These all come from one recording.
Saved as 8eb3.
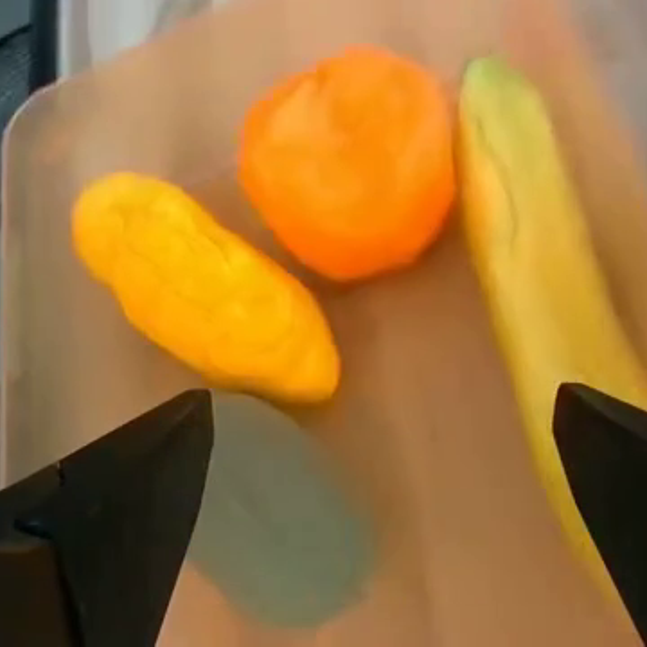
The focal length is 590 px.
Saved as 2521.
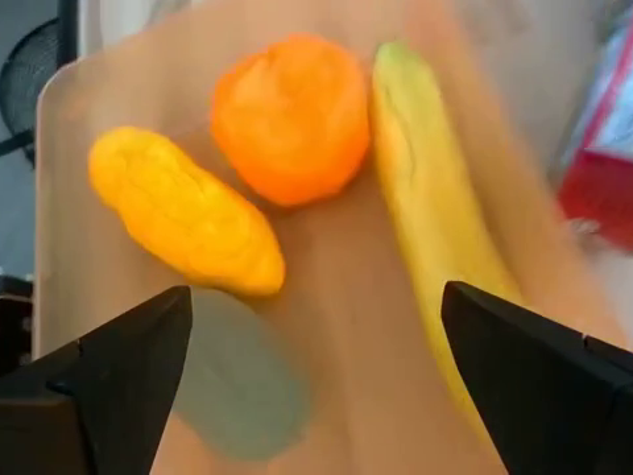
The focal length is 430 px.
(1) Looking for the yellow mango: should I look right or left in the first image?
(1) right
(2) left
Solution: 2
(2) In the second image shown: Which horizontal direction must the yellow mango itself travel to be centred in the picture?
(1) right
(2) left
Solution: 1
